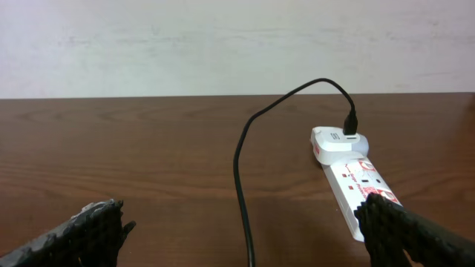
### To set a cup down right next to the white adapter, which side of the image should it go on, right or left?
Right.

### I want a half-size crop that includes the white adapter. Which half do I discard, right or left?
Left.

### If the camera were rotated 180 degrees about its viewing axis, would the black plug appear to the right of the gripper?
No.

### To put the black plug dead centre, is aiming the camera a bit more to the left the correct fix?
No.

